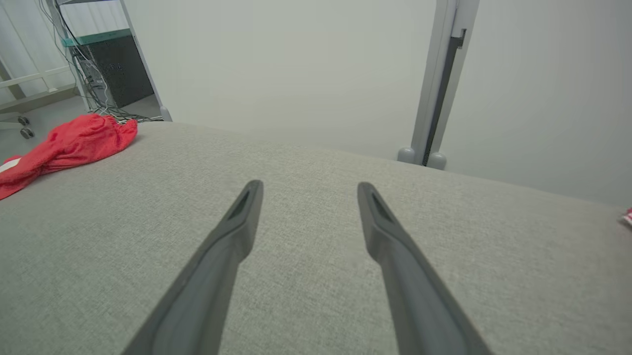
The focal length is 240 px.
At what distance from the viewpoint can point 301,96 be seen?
65.7cm

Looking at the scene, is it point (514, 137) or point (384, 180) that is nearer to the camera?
point (384, 180)

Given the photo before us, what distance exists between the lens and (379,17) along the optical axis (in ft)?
1.562

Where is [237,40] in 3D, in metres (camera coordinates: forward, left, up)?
(0.657, 0.210, 0.372)

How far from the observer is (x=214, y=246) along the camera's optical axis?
2.84 inches

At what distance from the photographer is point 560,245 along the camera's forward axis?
19.8 cm

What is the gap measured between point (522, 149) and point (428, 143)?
18.0cm

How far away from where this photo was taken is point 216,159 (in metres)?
0.350

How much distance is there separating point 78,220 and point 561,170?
2.572 ft

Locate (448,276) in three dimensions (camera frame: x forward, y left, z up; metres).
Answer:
(0.178, -0.100, -0.076)

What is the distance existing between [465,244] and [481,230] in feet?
0.098

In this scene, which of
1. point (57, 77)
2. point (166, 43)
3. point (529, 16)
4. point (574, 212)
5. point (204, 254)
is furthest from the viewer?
point (57, 77)

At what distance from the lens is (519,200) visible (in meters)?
0.258

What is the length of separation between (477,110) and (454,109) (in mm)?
43

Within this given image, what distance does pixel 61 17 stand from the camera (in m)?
1.441

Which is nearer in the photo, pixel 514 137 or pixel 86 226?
pixel 86 226

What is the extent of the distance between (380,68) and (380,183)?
348 millimetres

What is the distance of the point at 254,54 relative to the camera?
65.6 centimetres

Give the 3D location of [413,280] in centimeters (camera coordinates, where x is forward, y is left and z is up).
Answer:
(6.6, -2.7, -2.9)

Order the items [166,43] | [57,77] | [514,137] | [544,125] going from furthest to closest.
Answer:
[57,77] → [166,43] → [514,137] → [544,125]

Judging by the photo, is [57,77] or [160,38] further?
[57,77]

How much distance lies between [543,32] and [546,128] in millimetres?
174

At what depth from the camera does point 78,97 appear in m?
2.265
